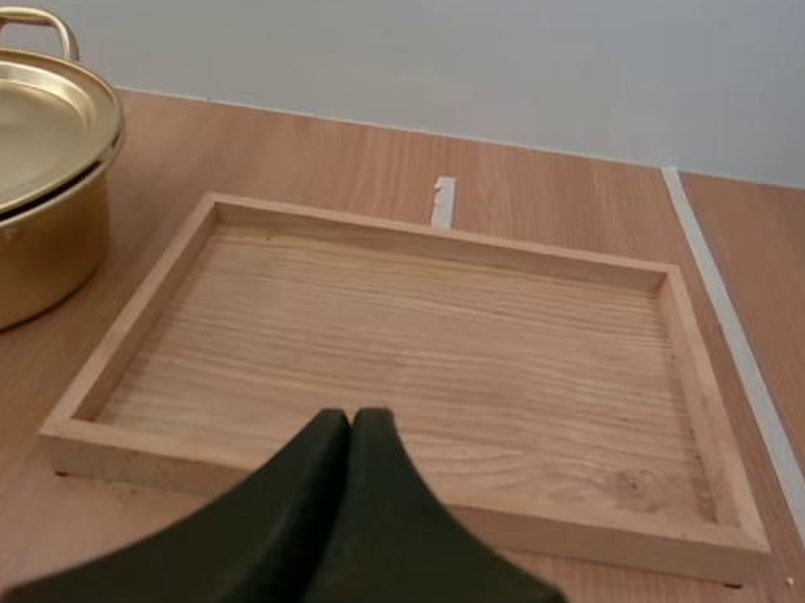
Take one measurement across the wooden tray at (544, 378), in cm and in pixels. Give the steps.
Real span ≈ 25.9 cm
Edge pixels: (111, 330), (729, 428)
Apparent span = √((729 − 111)² + (428 − 330)²) = 626 px
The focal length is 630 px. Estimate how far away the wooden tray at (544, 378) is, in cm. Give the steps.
Depth = focal length × real span / apparent span = 630 × 25.9 / 626 = 26.1 cm
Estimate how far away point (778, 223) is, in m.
0.425
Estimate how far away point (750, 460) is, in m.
0.272
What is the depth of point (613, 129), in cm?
45.4
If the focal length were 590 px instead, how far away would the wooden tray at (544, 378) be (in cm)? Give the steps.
Depth = focal length × real span / apparent span = 590 × 25.9 / 626 = 24.4 cm
